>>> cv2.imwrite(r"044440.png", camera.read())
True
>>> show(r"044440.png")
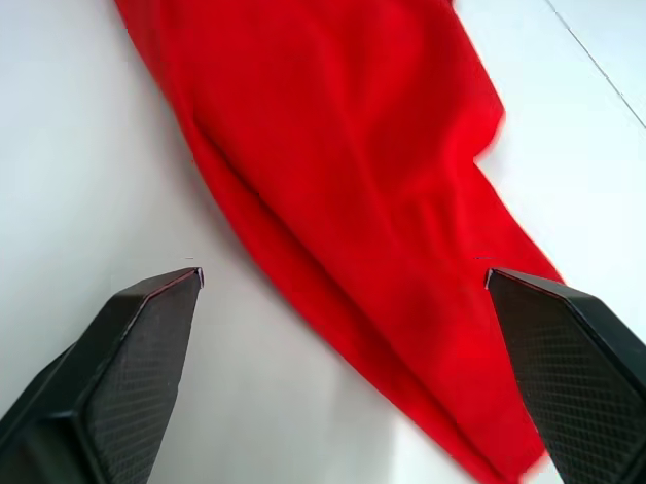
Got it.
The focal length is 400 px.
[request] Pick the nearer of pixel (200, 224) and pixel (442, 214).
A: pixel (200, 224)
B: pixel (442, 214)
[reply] A
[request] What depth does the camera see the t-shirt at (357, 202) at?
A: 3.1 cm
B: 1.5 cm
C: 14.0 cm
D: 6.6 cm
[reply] C
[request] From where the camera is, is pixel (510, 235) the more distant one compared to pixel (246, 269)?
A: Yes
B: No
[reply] A
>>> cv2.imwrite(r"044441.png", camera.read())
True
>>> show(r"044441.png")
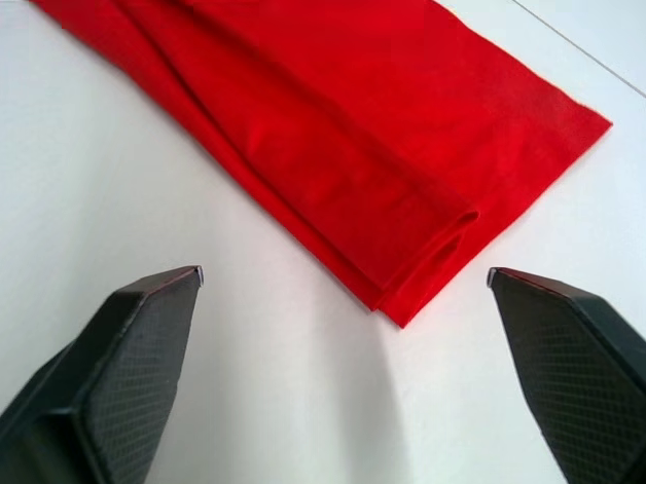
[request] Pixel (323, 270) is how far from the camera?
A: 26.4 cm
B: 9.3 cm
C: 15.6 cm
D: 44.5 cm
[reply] C
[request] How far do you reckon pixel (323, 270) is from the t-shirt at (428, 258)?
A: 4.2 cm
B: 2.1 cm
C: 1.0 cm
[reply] A
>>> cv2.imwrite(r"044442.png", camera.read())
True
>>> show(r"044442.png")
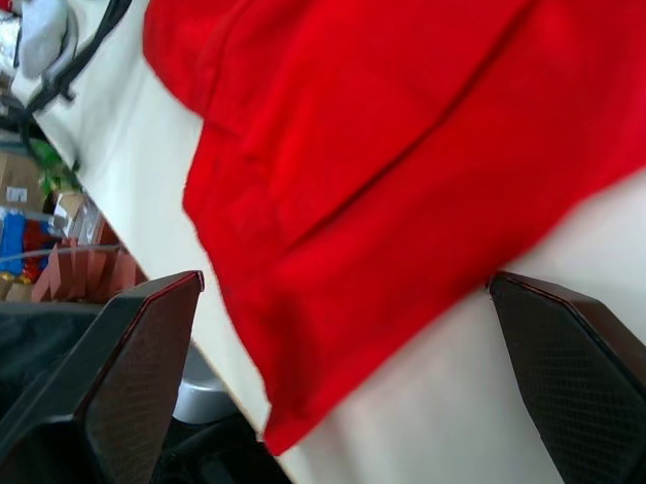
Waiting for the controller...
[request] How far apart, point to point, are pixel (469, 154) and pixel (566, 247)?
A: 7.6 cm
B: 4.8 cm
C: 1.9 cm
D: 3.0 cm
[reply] D
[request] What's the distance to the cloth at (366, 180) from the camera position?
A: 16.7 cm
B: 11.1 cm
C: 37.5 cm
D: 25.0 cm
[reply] B
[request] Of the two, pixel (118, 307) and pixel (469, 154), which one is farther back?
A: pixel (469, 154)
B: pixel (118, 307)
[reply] A
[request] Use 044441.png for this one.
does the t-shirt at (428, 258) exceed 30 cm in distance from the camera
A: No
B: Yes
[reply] A
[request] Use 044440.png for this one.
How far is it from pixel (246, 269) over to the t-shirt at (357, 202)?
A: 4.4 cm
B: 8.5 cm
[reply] A
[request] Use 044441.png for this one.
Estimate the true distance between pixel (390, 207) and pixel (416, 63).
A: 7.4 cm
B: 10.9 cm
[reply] B
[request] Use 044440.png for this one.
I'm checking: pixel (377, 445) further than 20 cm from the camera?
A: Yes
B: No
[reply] B
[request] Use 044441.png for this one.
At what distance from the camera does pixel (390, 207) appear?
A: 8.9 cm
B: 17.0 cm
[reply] B
